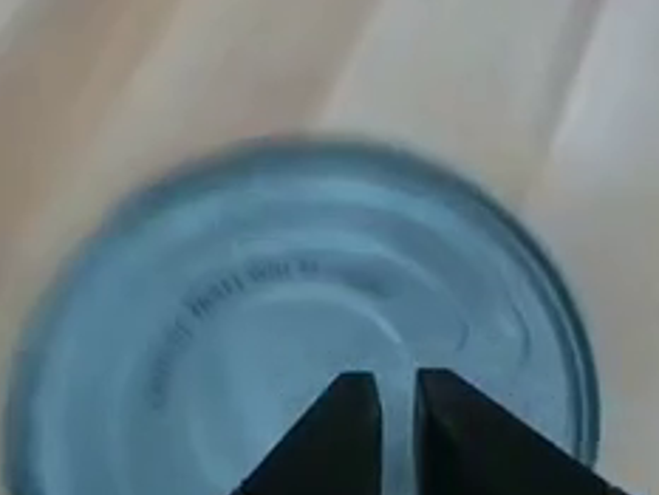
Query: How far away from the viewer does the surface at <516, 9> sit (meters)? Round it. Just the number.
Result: 0.20
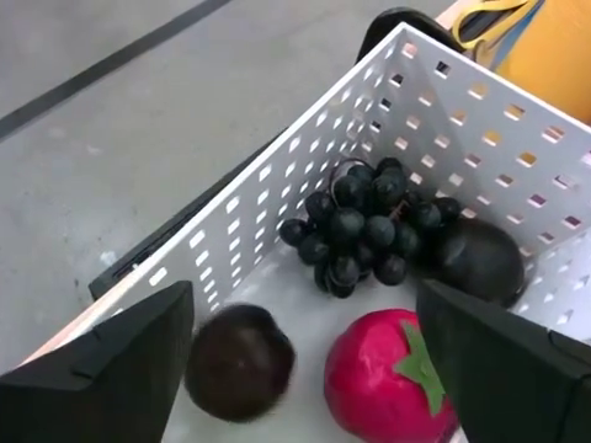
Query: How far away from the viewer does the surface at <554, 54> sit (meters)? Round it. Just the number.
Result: 0.24
